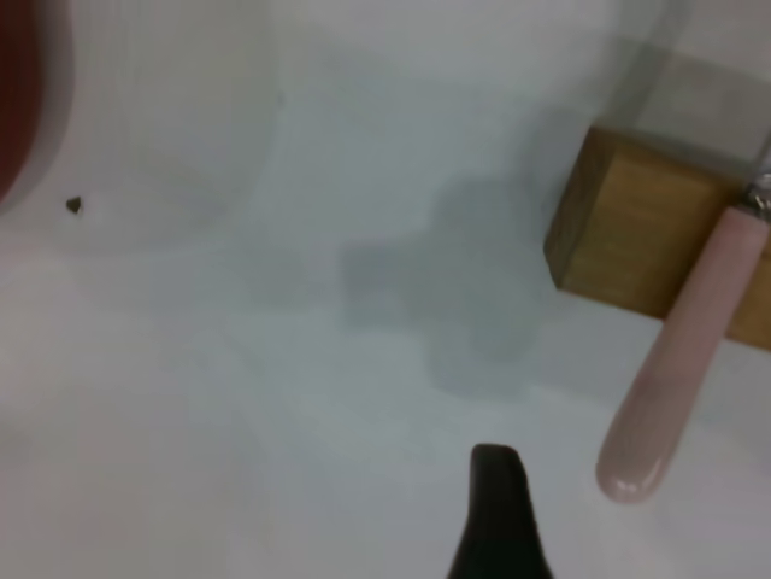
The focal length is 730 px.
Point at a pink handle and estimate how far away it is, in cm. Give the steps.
Pixel: (648, 422)
Opposite edges: (614, 499), (746, 214)
Span in pixels = sqrt((746 - 614)^2 + (499 - 214)^2) = 314 px
True span: about 6.4 cm
Distance = focal length * true span / span in pixels = 730 * 6.4 / 314 = 14.9 cm
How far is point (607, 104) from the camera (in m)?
0.173
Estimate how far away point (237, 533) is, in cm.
22.8
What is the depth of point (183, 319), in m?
0.204
